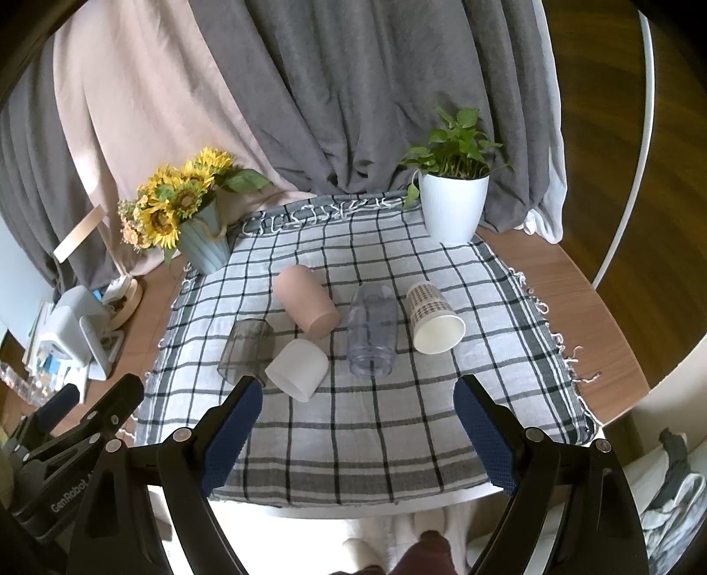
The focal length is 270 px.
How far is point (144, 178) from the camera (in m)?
0.452
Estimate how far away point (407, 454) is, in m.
0.279
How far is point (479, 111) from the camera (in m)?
0.390
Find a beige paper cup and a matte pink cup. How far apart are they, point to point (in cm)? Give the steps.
Beige paper cup: pixel (438, 328), depth: about 33.5 cm
Matte pink cup: pixel (298, 288), depth: about 39.7 cm
Gap in the image plane: about 19.7 cm
Depth gap = 39.7 - 33.5 = 6.2 cm
Distance = sqrt(gap in the image plane^2 + depth gap^2) = sqrt(19.7^2 + 6.2^2) = 20.7 cm
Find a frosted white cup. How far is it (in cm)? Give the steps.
Position in the image: (298, 370)
Edges: (279, 353), (320, 383)
Size in the image = sqrt((320 - 279)^2 + (383 - 353)^2) = 51 px
Physical size: about 6.4 cm
Depth = focal length * physical size / size in the image = 270 * 6.4 / 51 = 33.9 cm
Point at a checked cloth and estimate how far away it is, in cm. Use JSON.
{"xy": [384, 440], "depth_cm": 29.5}
